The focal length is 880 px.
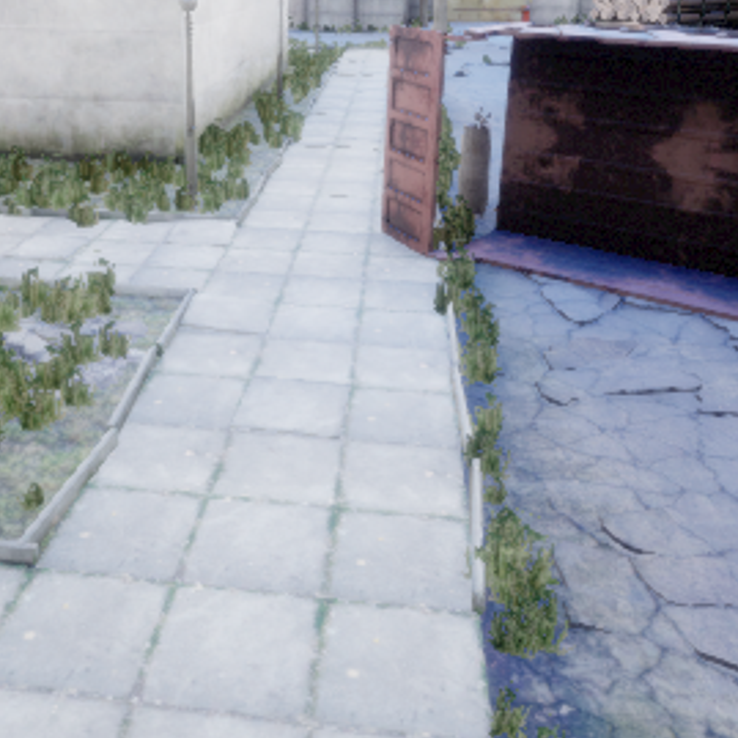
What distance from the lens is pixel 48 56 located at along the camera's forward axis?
1580 cm

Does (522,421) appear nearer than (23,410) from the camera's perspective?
No

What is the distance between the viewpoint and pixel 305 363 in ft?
30.1

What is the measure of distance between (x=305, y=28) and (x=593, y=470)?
138ft

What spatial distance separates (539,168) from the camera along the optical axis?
1259cm

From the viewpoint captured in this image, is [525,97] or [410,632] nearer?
[410,632]

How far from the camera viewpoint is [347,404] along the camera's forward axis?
8.45m

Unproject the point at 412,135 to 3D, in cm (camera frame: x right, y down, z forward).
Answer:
(58, -324, 1182)

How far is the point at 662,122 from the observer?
11481 mm

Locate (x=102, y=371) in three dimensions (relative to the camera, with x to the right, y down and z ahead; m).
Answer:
(-2.69, 0.00, 8.71)

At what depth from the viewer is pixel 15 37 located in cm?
1566

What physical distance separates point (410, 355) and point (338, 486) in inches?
102

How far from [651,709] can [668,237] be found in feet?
25.7

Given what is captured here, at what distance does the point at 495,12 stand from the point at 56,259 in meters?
48.5

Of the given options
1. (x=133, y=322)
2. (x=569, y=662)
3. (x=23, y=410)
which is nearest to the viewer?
(x=569, y=662)

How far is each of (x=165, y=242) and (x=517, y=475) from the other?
22.6 feet

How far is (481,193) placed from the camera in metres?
14.2

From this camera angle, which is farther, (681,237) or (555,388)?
(681,237)

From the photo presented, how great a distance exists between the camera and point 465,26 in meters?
50.7

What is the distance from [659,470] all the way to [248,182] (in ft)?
33.2

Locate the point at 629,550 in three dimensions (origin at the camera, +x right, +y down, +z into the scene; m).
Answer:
(1.81, 1.22, 6.80)

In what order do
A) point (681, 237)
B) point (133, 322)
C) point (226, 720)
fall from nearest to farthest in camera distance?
point (226, 720) → point (133, 322) → point (681, 237)

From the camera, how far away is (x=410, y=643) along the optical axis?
5.82 metres
